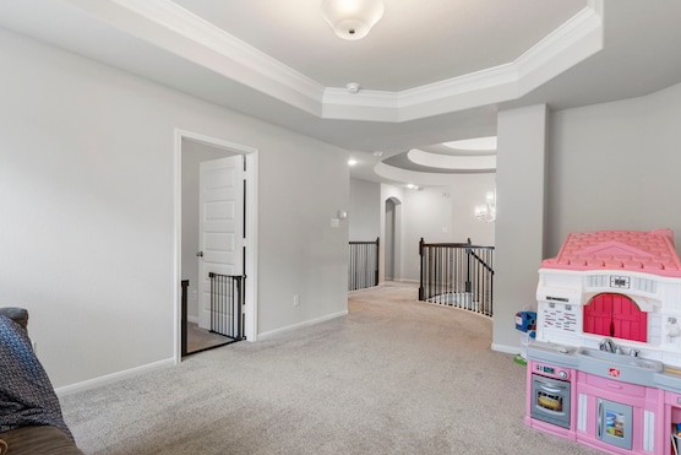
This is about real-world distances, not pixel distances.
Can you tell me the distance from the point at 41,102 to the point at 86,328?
5.46ft

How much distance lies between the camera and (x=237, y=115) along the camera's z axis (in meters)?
3.87

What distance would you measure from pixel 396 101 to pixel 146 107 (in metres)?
2.56

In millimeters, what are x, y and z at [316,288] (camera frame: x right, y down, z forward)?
(-335, 860, 4923)

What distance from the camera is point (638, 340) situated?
217 cm

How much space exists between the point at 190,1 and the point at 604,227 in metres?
4.16

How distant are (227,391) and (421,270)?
15.2ft

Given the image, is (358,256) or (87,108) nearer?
(87,108)

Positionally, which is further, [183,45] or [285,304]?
[285,304]

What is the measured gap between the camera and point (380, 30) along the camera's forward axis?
2.84 m

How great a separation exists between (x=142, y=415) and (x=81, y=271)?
3.89ft

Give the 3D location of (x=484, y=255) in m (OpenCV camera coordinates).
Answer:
(3.16, 0.63, 7.77)

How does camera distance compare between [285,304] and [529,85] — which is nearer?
[529,85]

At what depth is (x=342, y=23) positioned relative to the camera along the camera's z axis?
7.16ft

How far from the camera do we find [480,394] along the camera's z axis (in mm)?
2681

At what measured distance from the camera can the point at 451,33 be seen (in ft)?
9.44

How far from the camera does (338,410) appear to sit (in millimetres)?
2409

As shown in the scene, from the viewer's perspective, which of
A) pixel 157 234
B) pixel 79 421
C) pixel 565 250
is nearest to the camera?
pixel 79 421

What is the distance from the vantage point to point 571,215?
148 inches

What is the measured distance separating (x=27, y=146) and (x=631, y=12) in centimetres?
399

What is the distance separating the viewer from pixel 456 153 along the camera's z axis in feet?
26.3

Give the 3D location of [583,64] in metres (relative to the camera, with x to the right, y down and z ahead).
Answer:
(1.88, -1.25, 2.78)

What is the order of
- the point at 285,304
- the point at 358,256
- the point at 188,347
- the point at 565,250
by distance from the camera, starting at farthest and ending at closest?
the point at 358,256 > the point at 285,304 > the point at 188,347 > the point at 565,250
